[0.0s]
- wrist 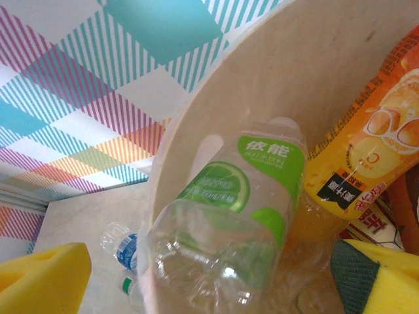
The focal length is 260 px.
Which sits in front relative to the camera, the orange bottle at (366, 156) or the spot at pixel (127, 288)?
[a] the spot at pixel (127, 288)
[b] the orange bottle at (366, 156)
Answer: b
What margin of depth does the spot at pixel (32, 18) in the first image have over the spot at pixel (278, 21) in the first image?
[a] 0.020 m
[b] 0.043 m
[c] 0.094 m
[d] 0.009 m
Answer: c
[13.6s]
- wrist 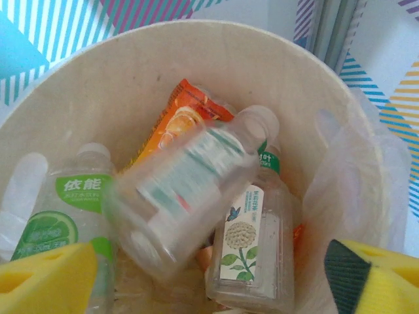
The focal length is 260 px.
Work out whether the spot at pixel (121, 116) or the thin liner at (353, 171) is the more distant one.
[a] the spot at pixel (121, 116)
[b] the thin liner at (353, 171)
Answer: a
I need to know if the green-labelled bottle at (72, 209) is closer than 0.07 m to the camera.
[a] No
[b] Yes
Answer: a
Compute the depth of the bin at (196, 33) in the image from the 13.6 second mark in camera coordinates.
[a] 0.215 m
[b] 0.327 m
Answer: a
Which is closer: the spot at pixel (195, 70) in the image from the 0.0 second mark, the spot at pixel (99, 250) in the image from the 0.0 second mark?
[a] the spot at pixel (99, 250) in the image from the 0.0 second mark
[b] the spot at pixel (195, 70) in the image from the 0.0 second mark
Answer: b
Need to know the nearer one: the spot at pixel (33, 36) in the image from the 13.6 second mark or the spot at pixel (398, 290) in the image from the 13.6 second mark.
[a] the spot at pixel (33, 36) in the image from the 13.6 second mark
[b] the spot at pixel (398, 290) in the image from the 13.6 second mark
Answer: b
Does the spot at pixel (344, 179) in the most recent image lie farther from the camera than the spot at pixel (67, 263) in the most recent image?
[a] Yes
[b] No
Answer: a
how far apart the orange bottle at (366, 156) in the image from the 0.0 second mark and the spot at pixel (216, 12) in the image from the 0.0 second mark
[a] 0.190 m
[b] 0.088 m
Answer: a
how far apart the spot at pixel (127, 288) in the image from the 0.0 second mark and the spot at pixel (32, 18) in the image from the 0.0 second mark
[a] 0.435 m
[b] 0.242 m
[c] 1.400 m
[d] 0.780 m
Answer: a
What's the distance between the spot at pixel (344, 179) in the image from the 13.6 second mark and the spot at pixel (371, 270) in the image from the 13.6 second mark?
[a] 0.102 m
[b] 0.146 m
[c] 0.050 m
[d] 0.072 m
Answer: a
